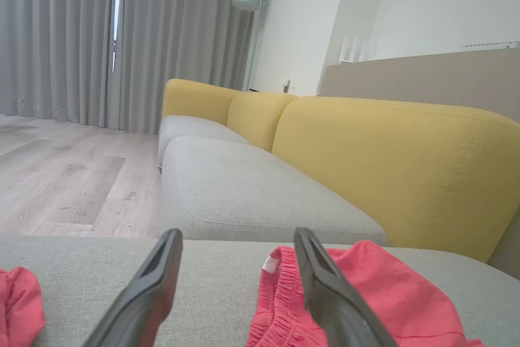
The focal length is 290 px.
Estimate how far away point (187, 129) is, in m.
1.77
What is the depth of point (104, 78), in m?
3.12
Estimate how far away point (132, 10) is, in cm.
293.7
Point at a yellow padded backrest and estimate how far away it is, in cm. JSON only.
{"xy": [428, 165], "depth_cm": 71.5}
